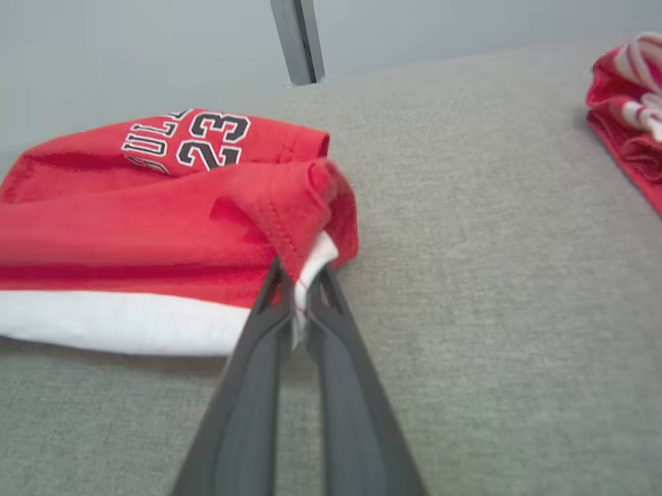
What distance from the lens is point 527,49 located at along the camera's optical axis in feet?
0.978

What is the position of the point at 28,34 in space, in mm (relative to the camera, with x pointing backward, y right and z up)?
(-544, -548, 390)

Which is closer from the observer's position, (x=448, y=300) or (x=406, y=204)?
(x=448, y=300)

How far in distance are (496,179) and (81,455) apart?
0.228 m

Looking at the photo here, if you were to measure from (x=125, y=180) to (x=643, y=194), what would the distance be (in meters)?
0.253

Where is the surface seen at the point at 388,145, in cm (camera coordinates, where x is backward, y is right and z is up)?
(-21.8, 3.6, 6.6)

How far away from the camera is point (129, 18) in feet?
1.726

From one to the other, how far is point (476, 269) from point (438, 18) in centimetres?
52.7

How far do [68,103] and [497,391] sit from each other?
0.874m

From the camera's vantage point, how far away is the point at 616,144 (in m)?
0.180

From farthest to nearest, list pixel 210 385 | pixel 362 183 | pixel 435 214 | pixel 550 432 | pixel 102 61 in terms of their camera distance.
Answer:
pixel 102 61
pixel 362 183
pixel 435 214
pixel 210 385
pixel 550 432

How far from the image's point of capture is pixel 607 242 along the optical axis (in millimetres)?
150

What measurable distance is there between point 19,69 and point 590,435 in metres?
0.942

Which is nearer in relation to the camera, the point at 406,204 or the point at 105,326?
the point at 105,326

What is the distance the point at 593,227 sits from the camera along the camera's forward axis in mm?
155

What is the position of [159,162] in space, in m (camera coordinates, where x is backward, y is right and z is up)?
(-0.163, -0.086, 0.044)

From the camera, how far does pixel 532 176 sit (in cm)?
18.1

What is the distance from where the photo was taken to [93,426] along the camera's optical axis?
0.131 m

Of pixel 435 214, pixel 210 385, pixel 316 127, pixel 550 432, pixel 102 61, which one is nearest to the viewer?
pixel 550 432

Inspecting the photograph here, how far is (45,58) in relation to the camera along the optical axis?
1.894 feet

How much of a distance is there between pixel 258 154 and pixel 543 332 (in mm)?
141

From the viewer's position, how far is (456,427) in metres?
0.115

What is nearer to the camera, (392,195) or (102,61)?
(392,195)
